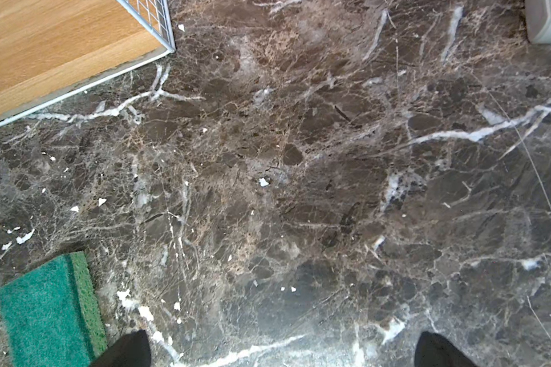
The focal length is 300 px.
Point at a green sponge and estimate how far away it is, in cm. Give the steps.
Location: (50, 310)
Edge pixels: (10, 344), (101, 322)
Size in pixels = sqrt((101 - 10)^2 + (344 - 322)^2) = 94 px
Real size: about 7.5 cm
Distance = focal length * real size / size in pixels = 300 * 7.5 / 94 = 23.9 cm
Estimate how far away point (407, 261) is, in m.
0.21
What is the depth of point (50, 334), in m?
0.24
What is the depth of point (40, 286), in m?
0.25
